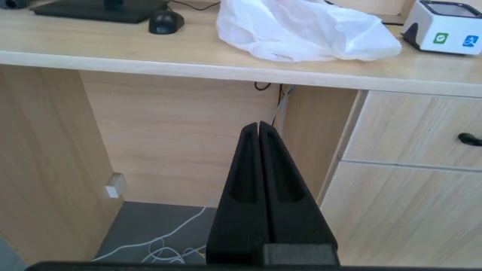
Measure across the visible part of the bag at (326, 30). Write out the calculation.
Actual size ≈ 24.1 cm
Opposite edges: (218, 30), (388, 30)
Apparent size = 388 − 218 = 170 px
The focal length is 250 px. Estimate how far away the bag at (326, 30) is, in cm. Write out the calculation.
Distance from the camera = focal length × actual size ÷ apparent size = 250 × 24.1 ÷ 170 = 35.4 cm
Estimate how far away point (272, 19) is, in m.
0.324
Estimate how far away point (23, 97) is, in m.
0.690
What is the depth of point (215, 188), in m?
1.245
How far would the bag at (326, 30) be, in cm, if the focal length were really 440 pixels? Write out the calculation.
Distance from the camera = focal length × actual size ÷ apparent size = 440 × 24.1 ÷ 170 = 62.4 cm
